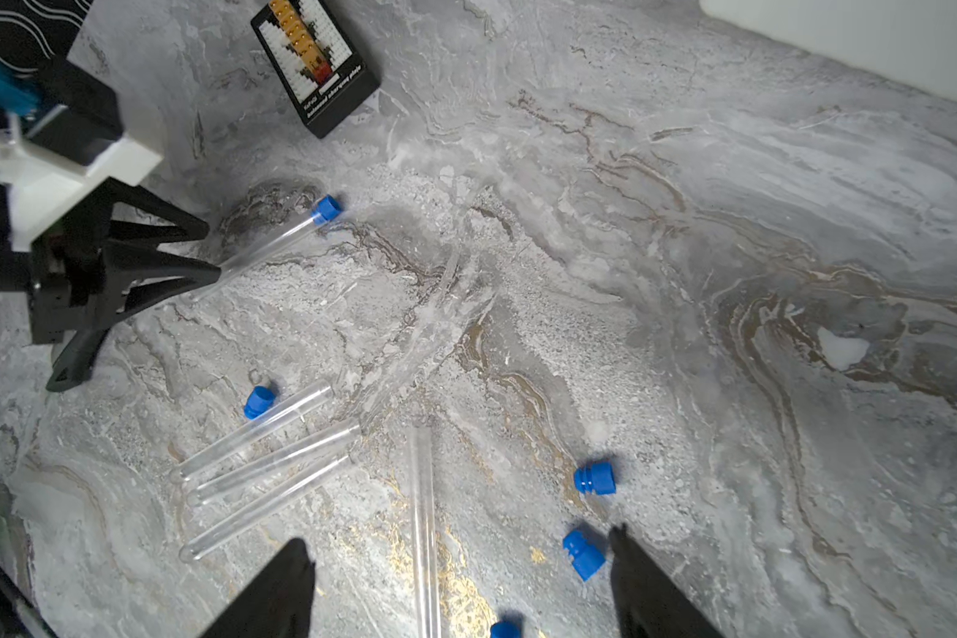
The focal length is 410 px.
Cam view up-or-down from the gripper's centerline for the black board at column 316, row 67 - up
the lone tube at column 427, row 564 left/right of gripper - left
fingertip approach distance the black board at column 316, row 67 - 32.2 cm
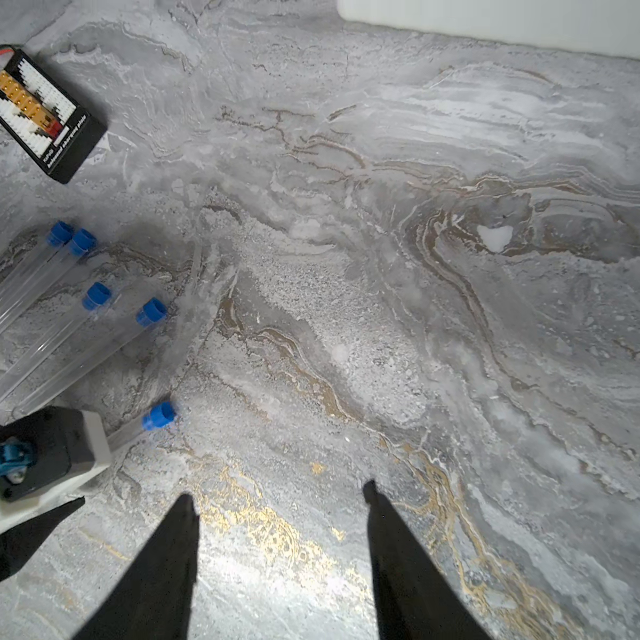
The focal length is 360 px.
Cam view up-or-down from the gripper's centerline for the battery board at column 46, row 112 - up
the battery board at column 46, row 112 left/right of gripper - left
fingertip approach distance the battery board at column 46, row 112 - 31.9 cm
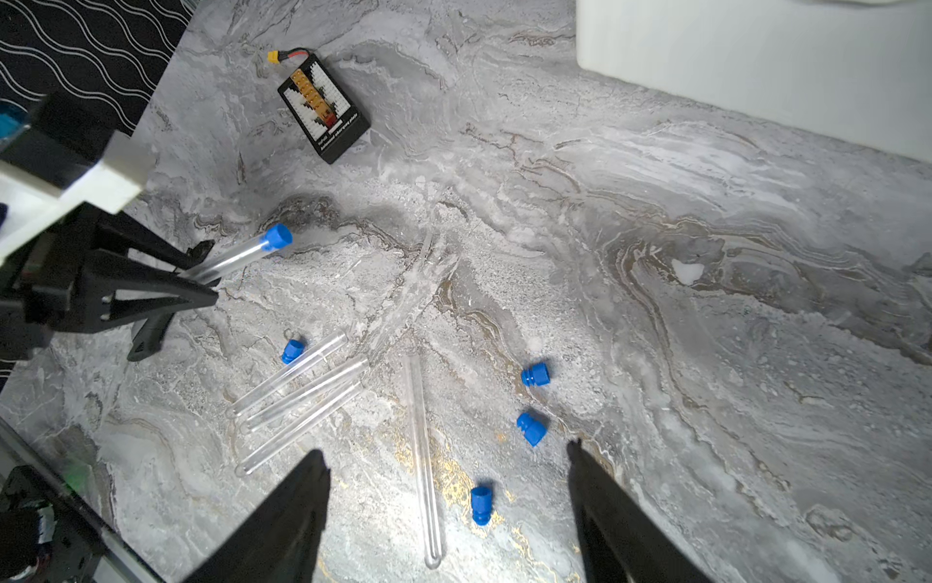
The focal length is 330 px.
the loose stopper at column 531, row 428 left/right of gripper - right
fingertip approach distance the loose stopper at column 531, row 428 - 11.1 cm
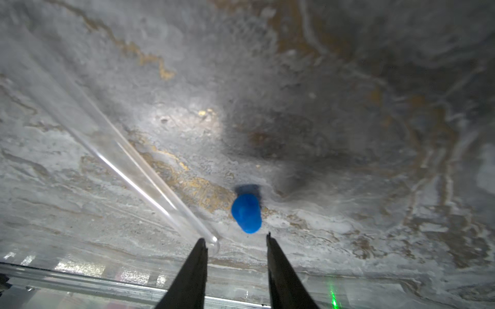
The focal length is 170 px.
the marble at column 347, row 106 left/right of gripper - right
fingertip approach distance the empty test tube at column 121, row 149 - 2.2 cm
